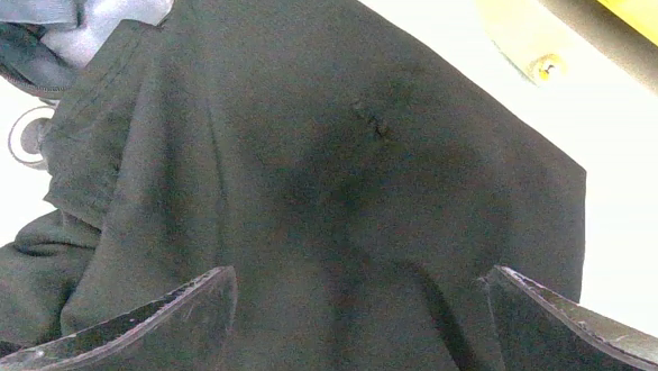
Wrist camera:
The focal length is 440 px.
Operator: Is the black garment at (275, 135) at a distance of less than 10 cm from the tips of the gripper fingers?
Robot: Yep.
